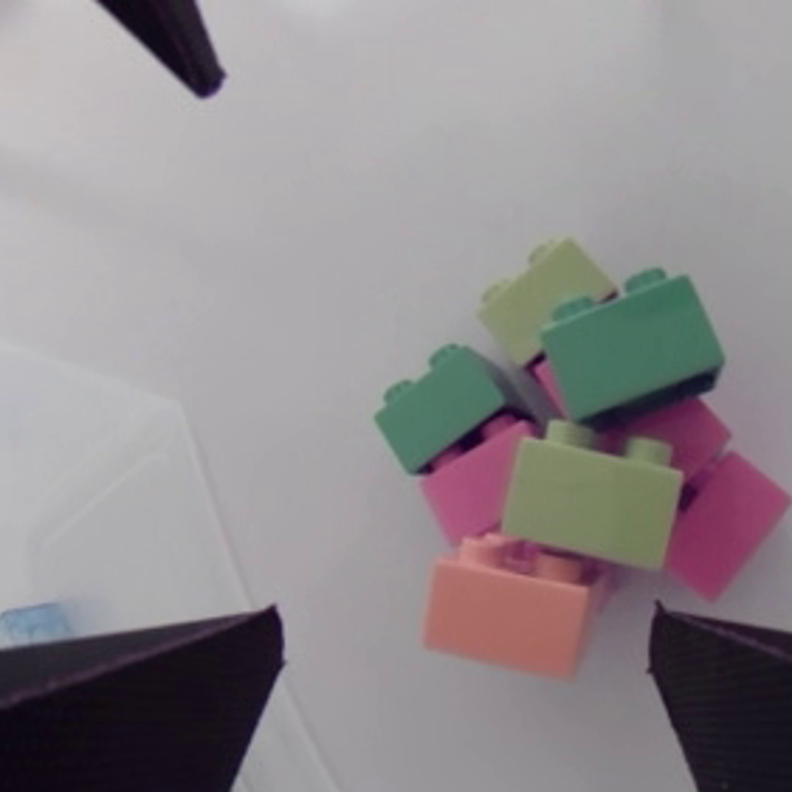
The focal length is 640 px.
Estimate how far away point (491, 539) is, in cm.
13.0
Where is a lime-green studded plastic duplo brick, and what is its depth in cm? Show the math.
Pixel: (593, 503)
Edges: (513, 471), (674, 511)
Span in the image = sqrt((674 - 513)^2 + (511 - 471)^2) = 166 px
True span ≈ 3.1 cm
Distance = focal length * true span / span in the image = 640 * 3.1 / 166 = 12.0 cm
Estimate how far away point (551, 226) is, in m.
0.18
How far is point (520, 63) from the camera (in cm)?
19.0
